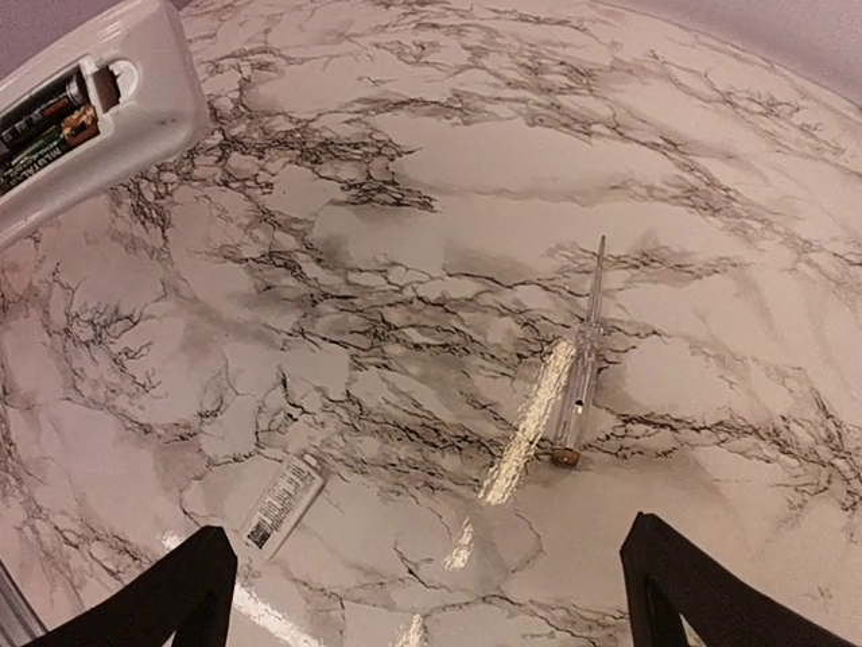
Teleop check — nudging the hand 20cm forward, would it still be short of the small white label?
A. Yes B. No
B. No
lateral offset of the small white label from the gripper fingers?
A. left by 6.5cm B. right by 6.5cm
A. left by 6.5cm
